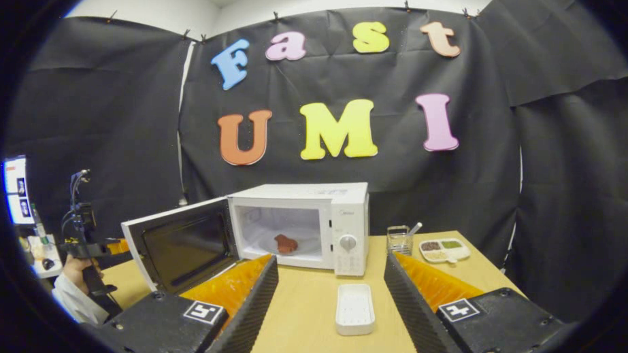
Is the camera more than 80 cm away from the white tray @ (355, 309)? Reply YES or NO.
NO
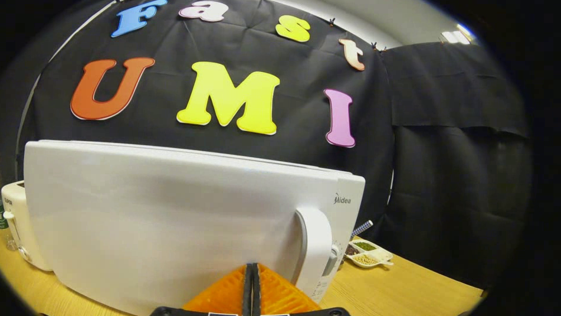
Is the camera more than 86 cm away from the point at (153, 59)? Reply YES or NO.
NO
